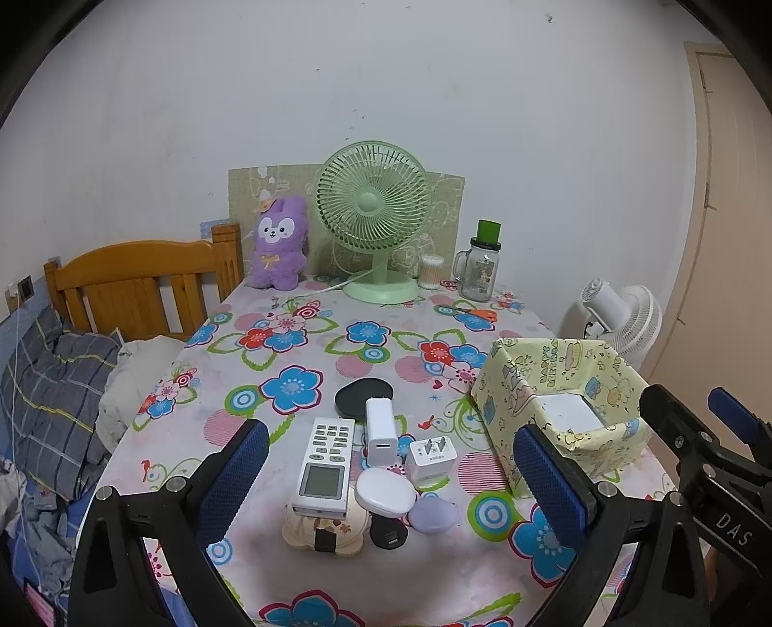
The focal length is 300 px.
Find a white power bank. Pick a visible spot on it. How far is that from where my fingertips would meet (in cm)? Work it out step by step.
Where the fingertips would meet: at (388, 414), depth ≈ 13.1 cm
White power bank: at (381, 429), depth ≈ 27.1 cm
Forward = object depth - fingertip depth = 27.1 - 13.1 = 14.0 cm
Right of the fingertips ≈ -0.7 cm
Down from the fingertips ≈ 5.2 cm
Total distance = sqrt(forward^2 + right^2 + down^2) = sqrt(14.0^2 + (-0.7)^2 + 5.2^2) = 15.0 cm
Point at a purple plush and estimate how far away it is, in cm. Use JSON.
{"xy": [280, 227], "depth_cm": 60.7}
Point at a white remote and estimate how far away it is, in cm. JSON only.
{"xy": [320, 495], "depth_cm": 21.6}
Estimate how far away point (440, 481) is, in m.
0.270
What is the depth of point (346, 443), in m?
0.275
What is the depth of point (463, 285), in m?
0.678
